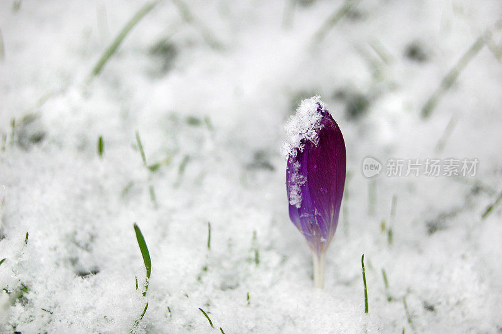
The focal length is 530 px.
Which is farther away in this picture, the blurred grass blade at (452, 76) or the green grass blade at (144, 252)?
The blurred grass blade
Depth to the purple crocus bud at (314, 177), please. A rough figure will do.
5 in
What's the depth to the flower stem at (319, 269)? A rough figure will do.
6 in
